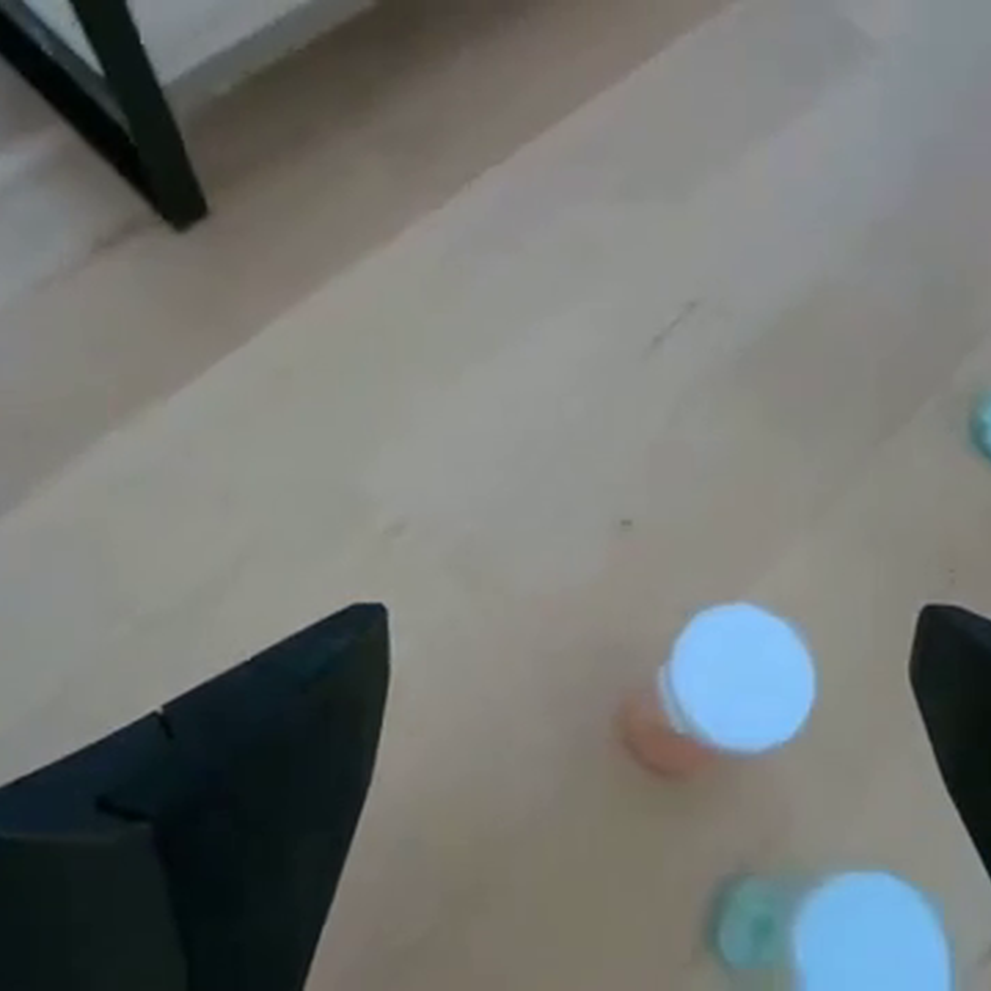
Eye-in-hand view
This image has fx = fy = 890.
Does the white cap seen at 739,673 lie within pixel columns width / 2 to width?
Answer:
yes
The white cap seen at 739,673 should sit in the middle of the final image. Trimming is not allowed, only adding canvas: which side, left or right?
Answer:
right
